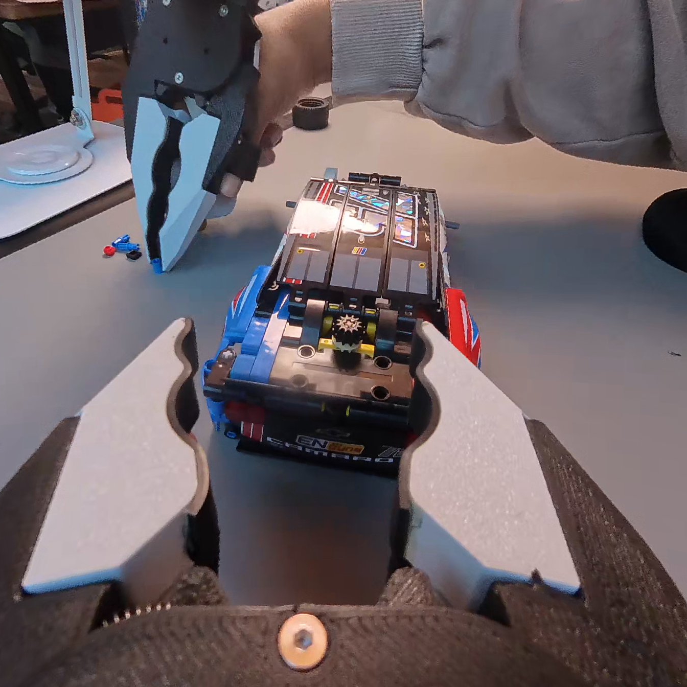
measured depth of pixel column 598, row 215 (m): 0.38
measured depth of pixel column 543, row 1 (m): 0.27
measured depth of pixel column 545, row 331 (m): 0.27
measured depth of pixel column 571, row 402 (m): 0.23
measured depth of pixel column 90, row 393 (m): 0.20
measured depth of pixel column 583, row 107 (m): 0.30
